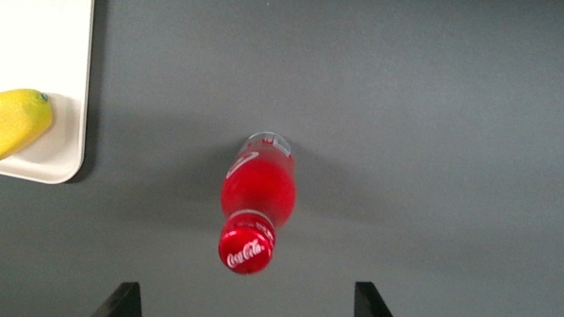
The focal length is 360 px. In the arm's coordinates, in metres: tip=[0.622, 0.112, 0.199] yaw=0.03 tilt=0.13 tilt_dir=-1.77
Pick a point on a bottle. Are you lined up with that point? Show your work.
Bottle: at (258, 186)
Spot straight below the gripper: (248, 261)
Offset right in the picture ≈ 0.004 m
Offset up in the picture ≈ 0.021 m
Picture right, in the arm's axes = (cos(yaw), sin(yaw)) = (cos(0.03), sin(0.03)) = (1.000, 0.030)
Picture up, in the arm's axes = (-sin(yaw), cos(yaw)) = (-0.030, 1.000)
Move = offset right × picture right + offset up × picture up = 0.004 × (1.000, 0.030) + 0.021 × (-0.030, 1.000) = (0.003, 0.021) m
New position = tip + move = (0.622, 0.112) + (0.003, 0.021) = (0.625, 0.133) m
Length of the move = √(0.003² + 0.021²) = 0.021 m
Lined up (within 0.02 m)? 0.021 ≥ 0.02, so no
